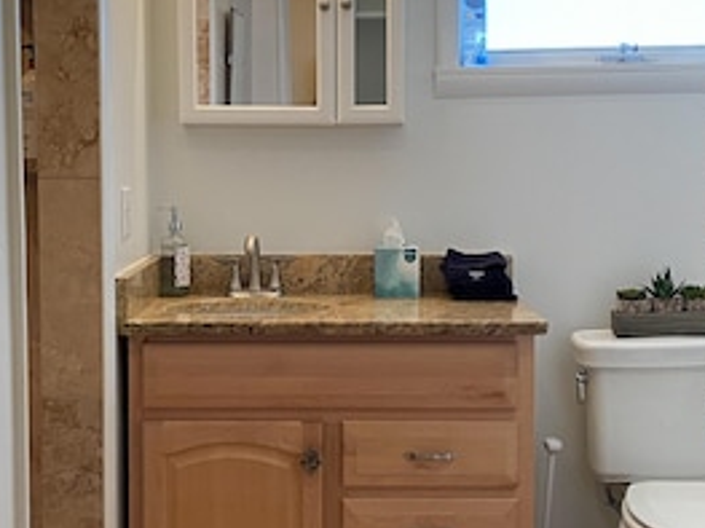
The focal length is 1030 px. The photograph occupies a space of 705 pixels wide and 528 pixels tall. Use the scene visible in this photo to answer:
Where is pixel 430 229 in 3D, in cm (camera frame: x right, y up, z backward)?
(21, 10, -285)

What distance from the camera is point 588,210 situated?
2.84 metres

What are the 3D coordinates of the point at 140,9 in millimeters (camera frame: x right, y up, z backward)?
(-549, 660, -2645)

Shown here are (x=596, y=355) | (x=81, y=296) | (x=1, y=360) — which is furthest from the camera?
(x=596, y=355)

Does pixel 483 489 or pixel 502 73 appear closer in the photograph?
pixel 483 489

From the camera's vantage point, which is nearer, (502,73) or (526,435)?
(526,435)

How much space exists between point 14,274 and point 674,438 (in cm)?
177

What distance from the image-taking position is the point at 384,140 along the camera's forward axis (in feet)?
9.28

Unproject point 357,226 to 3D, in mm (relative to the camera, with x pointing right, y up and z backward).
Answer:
(14, 105, -2848)

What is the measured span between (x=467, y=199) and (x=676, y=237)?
1.90 feet

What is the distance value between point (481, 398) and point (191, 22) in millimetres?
1252

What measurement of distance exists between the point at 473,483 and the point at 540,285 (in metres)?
0.70

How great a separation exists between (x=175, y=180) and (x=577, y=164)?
1103 millimetres

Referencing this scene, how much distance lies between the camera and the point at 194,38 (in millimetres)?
2745

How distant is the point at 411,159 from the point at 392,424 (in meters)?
0.81

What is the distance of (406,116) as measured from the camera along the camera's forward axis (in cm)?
282

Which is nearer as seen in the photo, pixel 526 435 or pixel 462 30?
pixel 526 435

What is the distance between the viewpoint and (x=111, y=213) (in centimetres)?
228

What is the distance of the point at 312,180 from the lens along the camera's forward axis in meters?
2.83

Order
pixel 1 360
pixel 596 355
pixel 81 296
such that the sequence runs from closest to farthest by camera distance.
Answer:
pixel 1 360 → pixel 81 296 → pixel 596 355

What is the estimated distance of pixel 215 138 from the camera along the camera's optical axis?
2.81 metres

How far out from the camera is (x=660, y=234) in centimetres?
284

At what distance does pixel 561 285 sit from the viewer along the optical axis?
9.36 feet
